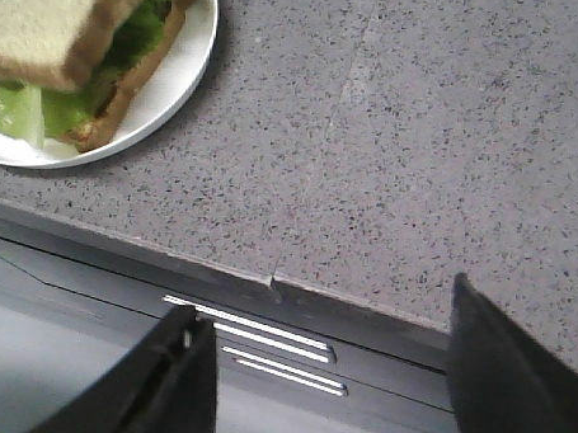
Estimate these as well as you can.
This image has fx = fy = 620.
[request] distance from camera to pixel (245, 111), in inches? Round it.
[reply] 14 inches
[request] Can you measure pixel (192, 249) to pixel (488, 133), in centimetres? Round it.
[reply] 17 centimetres
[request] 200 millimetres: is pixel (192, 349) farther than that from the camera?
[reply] No
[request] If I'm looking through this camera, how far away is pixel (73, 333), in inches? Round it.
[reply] 45 inches
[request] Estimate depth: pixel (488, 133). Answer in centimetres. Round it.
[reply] 33 centimetres
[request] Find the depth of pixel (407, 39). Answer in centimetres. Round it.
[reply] 36 centimetres
